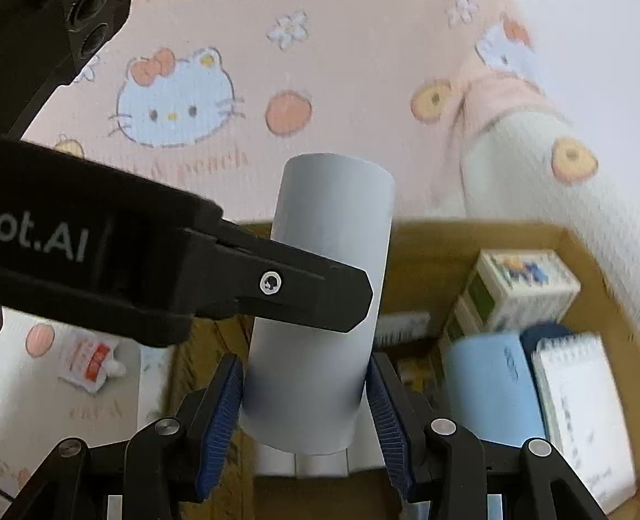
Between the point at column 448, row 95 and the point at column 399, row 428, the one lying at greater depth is the point at column 448, row 95.
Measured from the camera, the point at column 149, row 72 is 373 mm away.
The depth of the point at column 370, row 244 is 112 mm.
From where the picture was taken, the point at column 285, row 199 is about 116 mm away.
